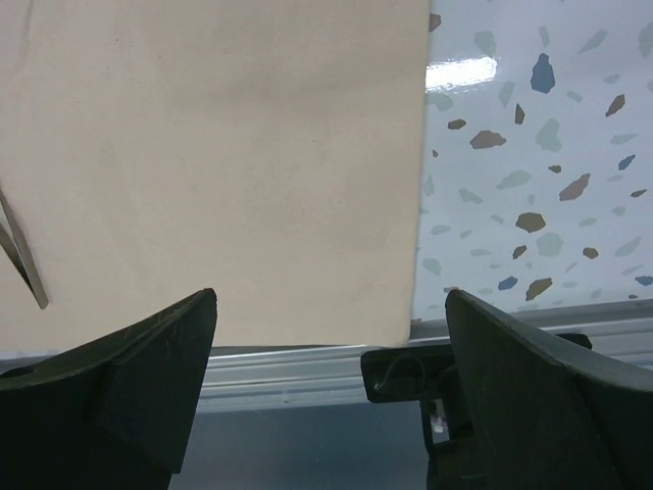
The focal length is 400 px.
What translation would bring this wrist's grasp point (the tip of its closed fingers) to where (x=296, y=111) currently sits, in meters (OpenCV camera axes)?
(-0.021, -0.099, 0.085)

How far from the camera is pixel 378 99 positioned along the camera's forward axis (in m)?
0.23

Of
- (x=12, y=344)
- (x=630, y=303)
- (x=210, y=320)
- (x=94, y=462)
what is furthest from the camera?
(x=12, y=344)

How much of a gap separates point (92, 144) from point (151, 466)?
22.0 centimetres

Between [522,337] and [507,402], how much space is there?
17 mm

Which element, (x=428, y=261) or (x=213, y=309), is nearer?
(x=213, y=309)

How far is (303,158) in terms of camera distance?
0.25 metres

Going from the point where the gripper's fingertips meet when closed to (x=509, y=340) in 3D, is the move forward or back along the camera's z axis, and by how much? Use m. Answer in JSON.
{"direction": "back", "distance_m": 0.053}

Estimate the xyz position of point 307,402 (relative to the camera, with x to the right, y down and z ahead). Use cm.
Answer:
(-2.8, 15.8, 41.7)

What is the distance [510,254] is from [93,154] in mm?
294

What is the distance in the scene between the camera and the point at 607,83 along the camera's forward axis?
221 mm

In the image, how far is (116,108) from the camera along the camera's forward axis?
23.4 centimetres

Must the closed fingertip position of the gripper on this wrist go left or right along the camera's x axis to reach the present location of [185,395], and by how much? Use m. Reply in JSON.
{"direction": "left", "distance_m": 0.043}

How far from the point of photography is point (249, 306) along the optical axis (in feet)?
1.09

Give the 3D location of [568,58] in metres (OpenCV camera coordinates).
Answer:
(0.126, -0.104, 0.214)

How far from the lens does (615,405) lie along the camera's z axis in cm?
6.1

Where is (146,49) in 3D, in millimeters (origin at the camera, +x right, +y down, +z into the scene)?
(-102, -109, 215)

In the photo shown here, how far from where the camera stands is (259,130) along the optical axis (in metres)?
0.24

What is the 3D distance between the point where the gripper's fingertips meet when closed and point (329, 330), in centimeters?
20.6

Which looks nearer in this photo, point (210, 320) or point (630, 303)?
point (210, 320)

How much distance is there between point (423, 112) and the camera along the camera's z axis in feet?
0.77

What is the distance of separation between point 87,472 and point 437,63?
22.7 centimetres

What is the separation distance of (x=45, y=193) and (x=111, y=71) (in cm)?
10.6

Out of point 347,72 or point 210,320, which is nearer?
point 210,320

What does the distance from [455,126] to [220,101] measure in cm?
13.9

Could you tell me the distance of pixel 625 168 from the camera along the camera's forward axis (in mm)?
252

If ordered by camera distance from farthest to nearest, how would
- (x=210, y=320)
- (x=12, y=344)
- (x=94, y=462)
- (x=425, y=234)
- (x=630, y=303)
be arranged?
(x=12, y=344)
(x=630, y=303)
(x=425, y=234)
(x=210, y=320)
(x=94, y=462)
